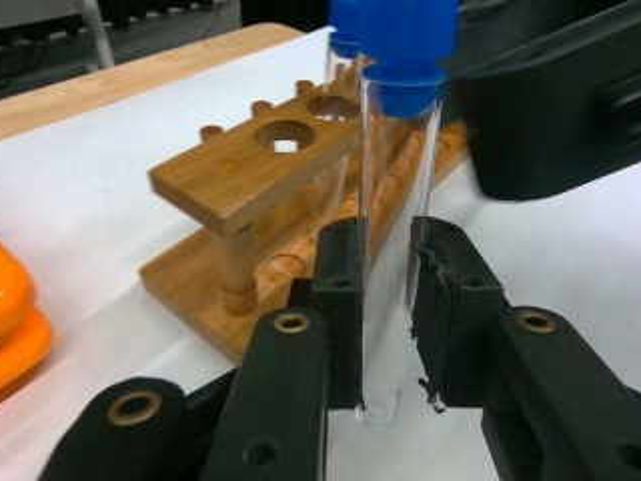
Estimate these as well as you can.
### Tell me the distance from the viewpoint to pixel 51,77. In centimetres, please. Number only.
167.9

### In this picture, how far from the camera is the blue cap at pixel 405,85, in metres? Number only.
0.060

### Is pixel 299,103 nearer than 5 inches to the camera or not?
No.

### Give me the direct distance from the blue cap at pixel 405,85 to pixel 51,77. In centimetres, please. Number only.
200.1

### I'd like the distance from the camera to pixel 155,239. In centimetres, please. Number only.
24.0

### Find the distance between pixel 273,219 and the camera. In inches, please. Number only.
9.2

